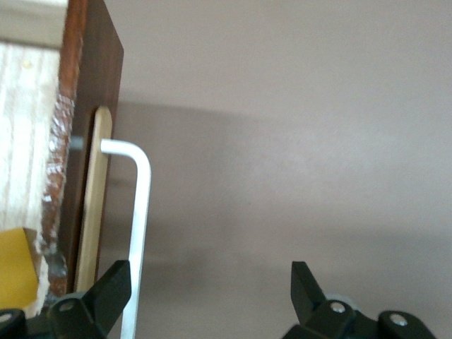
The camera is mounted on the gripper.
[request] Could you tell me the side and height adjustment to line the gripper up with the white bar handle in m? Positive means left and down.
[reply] [+0.06, -0.08]
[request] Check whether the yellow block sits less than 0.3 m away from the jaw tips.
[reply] Yep
